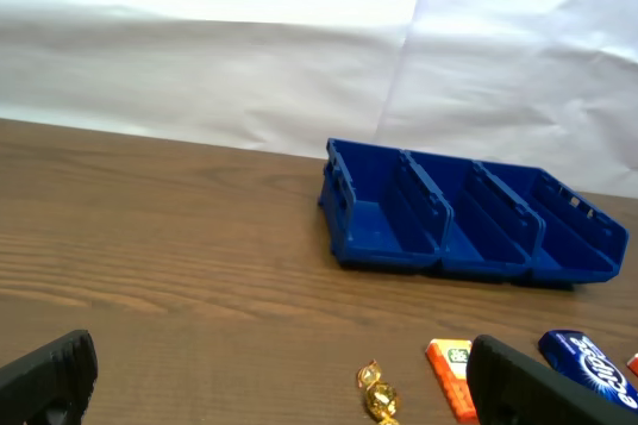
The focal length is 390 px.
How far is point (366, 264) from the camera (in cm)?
40.4
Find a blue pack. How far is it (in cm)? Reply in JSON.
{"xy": [574, 356], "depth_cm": 30.5}
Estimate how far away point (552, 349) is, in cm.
32.4
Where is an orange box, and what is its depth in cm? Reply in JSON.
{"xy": [446, 351], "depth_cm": 30.9}
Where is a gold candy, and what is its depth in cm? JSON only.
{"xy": [381, 397], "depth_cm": 26.8}
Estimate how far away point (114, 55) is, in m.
0.523
